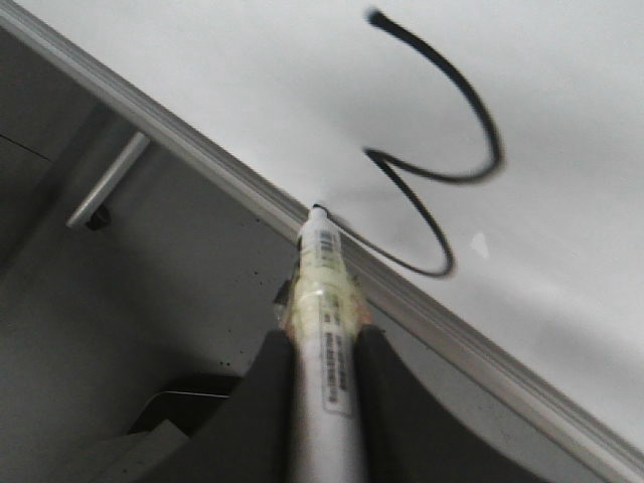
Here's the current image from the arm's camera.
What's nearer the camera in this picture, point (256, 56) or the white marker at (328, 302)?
the white marker at (328, 302)

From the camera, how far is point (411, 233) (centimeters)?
around 16.5 cm

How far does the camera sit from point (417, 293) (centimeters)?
around 18.0 cm

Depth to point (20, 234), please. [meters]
around 1.137 m

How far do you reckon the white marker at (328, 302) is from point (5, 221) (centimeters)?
around 118.7 cm

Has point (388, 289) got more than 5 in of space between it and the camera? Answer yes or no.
yes

